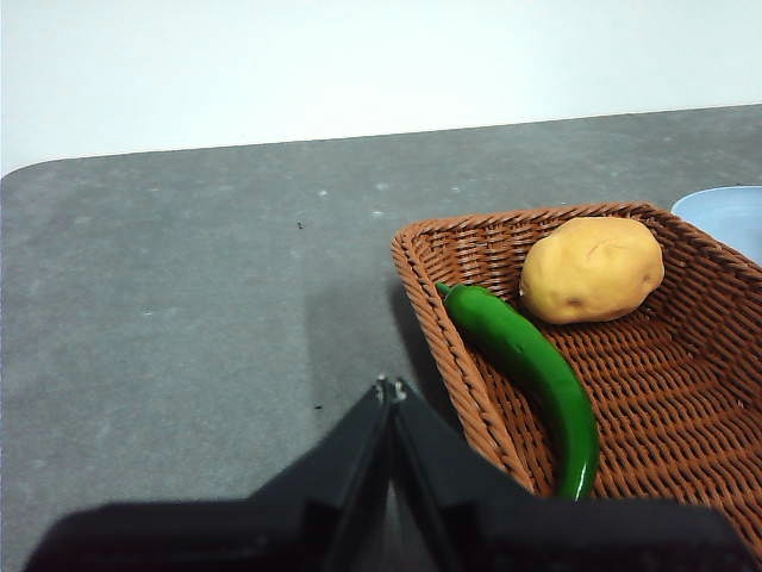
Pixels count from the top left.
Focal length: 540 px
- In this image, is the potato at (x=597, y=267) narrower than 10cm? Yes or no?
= Yes.
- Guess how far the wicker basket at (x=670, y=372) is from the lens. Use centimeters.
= 30
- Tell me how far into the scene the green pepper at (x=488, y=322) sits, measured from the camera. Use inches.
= 12
